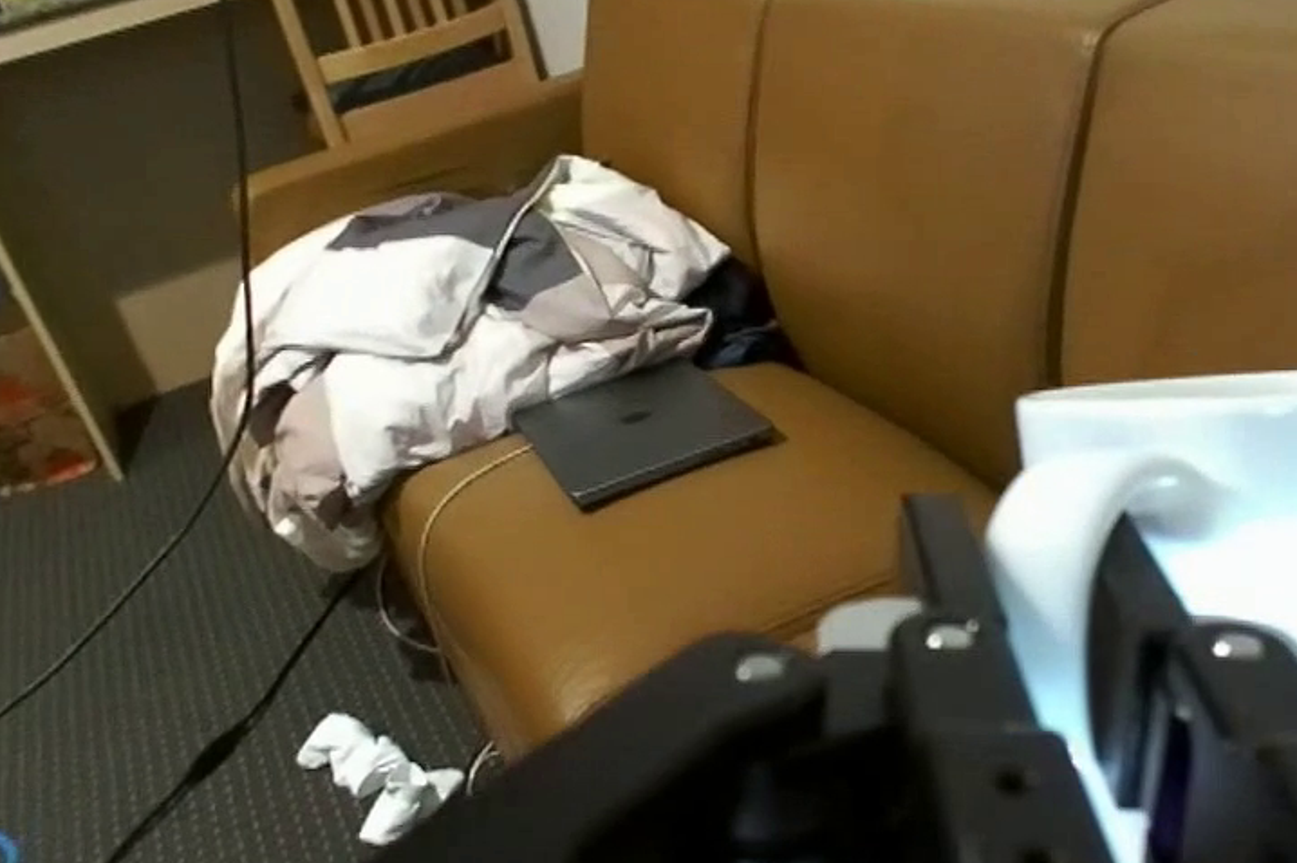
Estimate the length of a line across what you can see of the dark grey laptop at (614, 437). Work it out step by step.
Real size ≈ 22.0 cm
Edges: (546, 463), (733, 394)
Size in pixels = √((733 - 546)² + (463 - 394)²) = 199 px
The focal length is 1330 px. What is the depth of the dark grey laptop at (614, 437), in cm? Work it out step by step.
Distance = focal length · real size / size in pixels = 1330 · 22.0 / 199 = 147.0 cm
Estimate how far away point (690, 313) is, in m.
1.624
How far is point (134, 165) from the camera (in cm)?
284.5
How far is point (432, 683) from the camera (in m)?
2.006
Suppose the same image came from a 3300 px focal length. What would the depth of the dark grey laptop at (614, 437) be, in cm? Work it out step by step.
Distance = focal length · real size / size in pixels = 3300 · 22.0 / 199 = 364.8 cm
